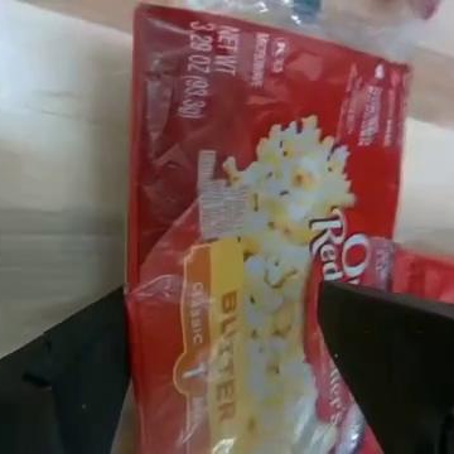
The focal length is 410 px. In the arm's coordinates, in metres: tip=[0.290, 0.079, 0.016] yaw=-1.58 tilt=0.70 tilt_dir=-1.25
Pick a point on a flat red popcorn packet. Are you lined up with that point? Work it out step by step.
Flat red popcorn packet: pixel (265, 240)
Where the gripper would land if it went straight down: (224, 301)
Error right in the image ≈ 0.003 m
Error up in the image ≈ 0.017 m
Image right, in the arm's axes = (cos(yaw), sin(yaw)) = (cos(-1.58), sin(-1.58)) = (-0.009, -1.000)
Image up, in the arm's axes = (-sin(yaw), cos(yaw)) = (1.000, -0.009)
Move = error right · image right + error up · image up = 0.003 · (-0.009, -1.000) + 0.017 · (1.000, -0.009) = (0.017, -0.003) m
Target = tip + move = (0.290, 0.079) + (0.017, -0.003) = (0.307, 0.076) m
Distance to move = √(0.017² + (-0.003)²) = 0.017 m
Lined up (within 0.02 m)? 0.017 < 0.02, so yes
